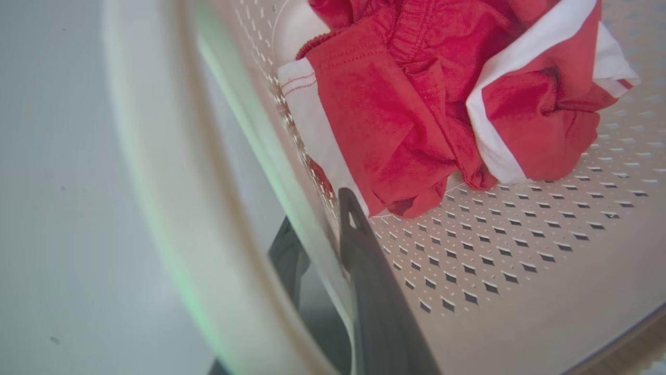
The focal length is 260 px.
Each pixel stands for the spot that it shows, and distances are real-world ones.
The direct distance between the spot at pixel (53, 47) and the spot at pixel (111, 119) works out to 8.3 centimetres.
Measured from the camera, the spot at pixel (71, 88) is 25.1 centimetres away.
Going straight from the spot at pixel (50, 75) to the spot at pixel (84, 132) covers 6.3 centimetres.
The distance between the lens and the spot at pixel (50, 75) is 24.4 centimetres.
Of the spot at pixel (98, 87) and the spot at pixel (101, 232), nearest the camera position is the spot at pixel (98, 87).
In this image, the depth of the spot at pixel (84, 132) is roughly 26.6 centimetres.
Relative to the camera, the spot at pixel (53, 47) sits at a depth of 23.7 centimetres.
